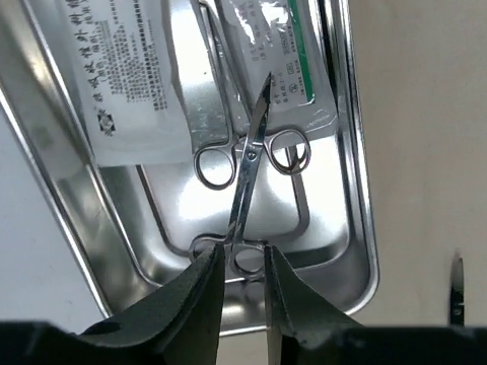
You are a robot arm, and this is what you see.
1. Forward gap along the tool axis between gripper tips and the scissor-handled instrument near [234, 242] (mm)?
Approx. 60 mm.
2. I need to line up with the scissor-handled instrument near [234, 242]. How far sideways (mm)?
Left by 11 mm.
